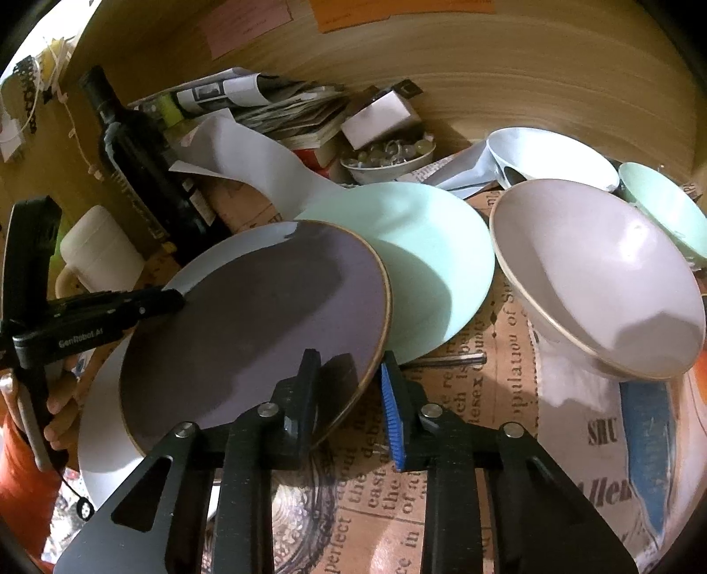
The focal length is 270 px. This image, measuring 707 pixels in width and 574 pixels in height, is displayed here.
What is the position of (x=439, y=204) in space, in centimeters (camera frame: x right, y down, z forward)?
(8.1, -7.7, 21.9)

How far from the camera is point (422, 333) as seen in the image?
0.151 m

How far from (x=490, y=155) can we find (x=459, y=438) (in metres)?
0.275

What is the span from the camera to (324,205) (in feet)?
0.864

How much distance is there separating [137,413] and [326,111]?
0.303m

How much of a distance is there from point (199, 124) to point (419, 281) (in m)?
0.263

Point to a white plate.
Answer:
(102, 446)

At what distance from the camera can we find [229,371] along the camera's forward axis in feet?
0.523

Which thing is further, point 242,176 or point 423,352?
point 242,176

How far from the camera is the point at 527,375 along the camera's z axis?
0.119m

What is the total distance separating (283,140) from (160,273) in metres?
0.219

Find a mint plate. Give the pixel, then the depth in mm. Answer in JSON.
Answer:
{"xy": [425, 259], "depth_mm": 196}

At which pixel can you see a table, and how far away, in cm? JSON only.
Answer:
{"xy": [507, 361], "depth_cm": 12.9}

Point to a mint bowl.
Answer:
(668, 213)

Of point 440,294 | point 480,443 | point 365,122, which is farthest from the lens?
point 365,122

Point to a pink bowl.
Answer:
[596, 273]

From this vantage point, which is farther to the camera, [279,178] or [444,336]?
[279,178]

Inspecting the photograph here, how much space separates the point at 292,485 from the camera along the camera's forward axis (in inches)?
4.45

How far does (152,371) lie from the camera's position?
15.6cm

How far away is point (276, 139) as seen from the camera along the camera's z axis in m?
0.237

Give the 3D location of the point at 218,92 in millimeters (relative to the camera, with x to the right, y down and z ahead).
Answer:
(-126, -199, 194)

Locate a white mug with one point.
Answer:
(99,254)

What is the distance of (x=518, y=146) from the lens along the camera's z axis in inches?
9.02
